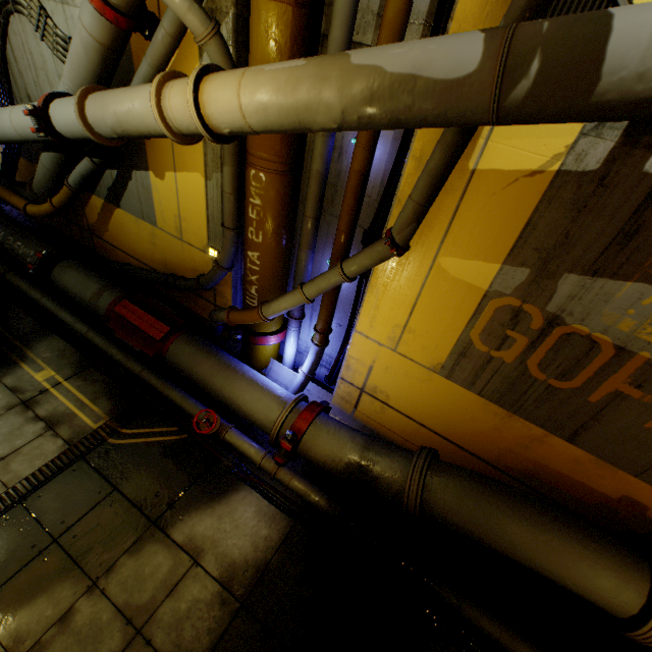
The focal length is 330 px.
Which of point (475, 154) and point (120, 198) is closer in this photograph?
point (475, 154)

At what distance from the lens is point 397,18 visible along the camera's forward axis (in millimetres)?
2957

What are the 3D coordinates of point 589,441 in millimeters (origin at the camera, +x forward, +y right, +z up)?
(3842, 3103, -1363)

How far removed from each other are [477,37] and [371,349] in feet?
11.9

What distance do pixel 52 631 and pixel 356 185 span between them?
5774 millimetres

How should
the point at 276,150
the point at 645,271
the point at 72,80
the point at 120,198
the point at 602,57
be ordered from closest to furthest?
the point at 602,57 → the point at 645,271 → the point at 276,150 → the point at 72,80 → the point at 120,198

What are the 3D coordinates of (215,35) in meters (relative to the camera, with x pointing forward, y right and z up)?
(3.44, -1.16, 3.07)

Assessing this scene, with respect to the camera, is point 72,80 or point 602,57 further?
point 72,80

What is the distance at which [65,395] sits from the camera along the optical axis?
17.6 feet

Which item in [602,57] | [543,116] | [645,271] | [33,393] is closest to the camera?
[602,57]

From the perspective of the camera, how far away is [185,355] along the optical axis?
5.56 meters

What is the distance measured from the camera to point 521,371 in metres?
3.86

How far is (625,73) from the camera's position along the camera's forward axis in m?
1.61

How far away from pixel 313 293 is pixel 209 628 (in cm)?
399

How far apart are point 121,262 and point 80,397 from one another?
347cm

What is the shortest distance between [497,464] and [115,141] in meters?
6.77

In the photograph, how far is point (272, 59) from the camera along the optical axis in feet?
11.1

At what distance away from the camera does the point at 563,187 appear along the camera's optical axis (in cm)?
288

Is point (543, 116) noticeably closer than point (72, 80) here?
Yes

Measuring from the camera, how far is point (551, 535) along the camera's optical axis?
3.41m

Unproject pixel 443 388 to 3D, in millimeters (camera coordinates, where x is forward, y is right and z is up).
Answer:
(4555, 1644, -875)

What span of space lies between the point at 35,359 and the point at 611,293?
8342 millimetres

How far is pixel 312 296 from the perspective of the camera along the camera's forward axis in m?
4.43
